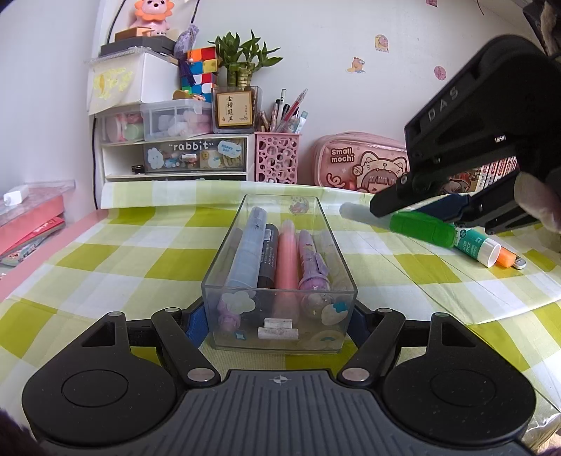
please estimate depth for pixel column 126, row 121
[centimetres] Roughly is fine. 29 cm
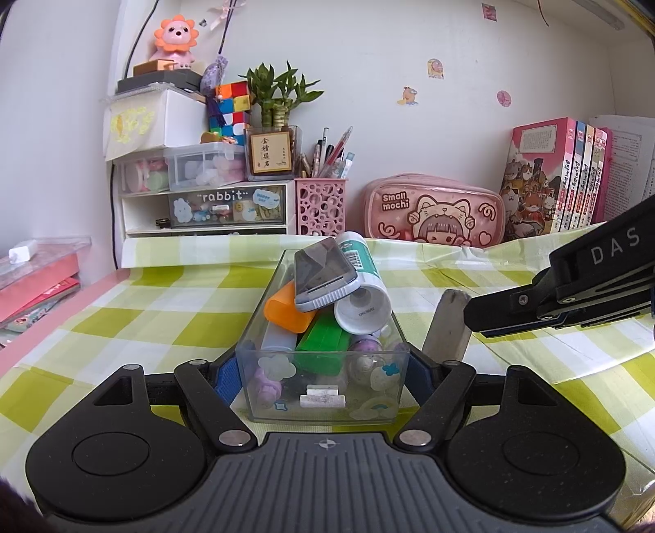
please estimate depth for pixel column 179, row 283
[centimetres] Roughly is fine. 30 cm
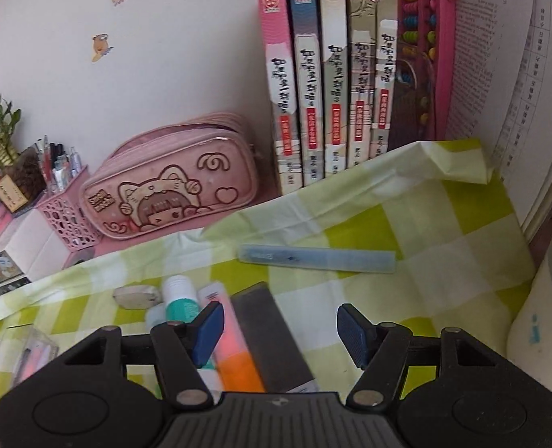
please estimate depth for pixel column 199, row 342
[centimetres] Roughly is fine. 9 cm
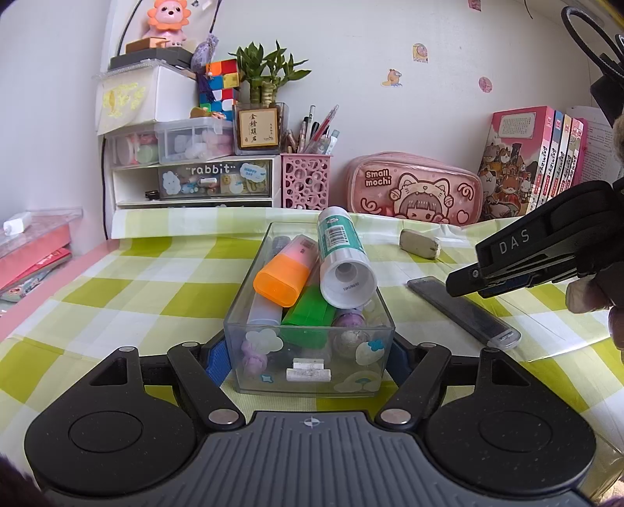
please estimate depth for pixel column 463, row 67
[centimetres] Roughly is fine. 39 cm
